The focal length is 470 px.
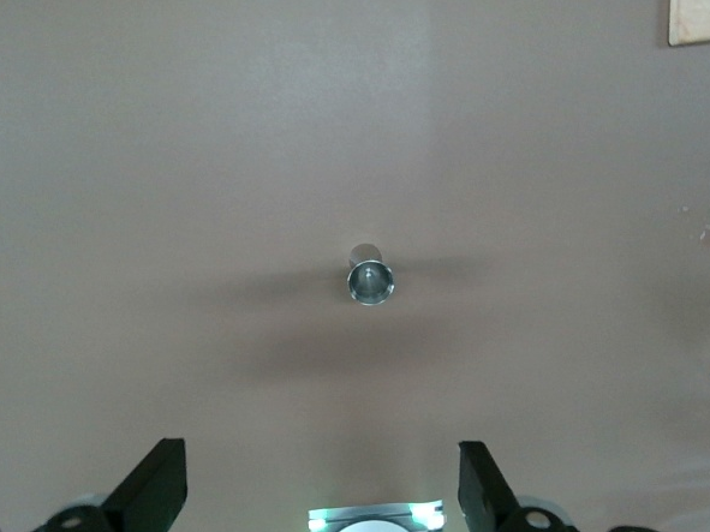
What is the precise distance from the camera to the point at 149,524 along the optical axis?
0.406ft

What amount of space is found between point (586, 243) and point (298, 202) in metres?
0.376

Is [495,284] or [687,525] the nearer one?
[495,284]

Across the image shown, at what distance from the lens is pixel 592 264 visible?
611 millimetres

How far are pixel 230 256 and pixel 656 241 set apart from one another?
554mm

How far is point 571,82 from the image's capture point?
0.554 metres

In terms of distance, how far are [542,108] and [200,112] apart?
1.336ft

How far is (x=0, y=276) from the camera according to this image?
1.895ft

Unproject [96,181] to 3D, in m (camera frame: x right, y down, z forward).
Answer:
(-0.310, -0.101, 0.556)

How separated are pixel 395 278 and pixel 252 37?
330mm

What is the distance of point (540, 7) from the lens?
53.3 centimetres

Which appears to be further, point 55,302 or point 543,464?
point 543,464

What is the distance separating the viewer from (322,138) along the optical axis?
0.556m

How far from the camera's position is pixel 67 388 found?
24.33 inches

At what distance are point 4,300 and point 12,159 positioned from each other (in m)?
0.180

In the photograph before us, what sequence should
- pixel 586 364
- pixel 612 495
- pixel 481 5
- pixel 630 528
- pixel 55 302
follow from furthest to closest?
pixel 612 495, pixel 586 364, pixel 55 302, pixel 481 5, pixel 630 528

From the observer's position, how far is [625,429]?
0.674 m

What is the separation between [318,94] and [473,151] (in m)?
0.199

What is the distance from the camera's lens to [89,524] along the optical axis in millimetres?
101

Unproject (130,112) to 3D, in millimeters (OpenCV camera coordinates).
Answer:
(-261, -178, 539)

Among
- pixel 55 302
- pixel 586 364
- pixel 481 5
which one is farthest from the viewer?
pixel 586 364

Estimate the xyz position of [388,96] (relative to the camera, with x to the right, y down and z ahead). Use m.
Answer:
(0.039, -0.199, 0.549)

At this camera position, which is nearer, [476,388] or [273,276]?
[273,276]
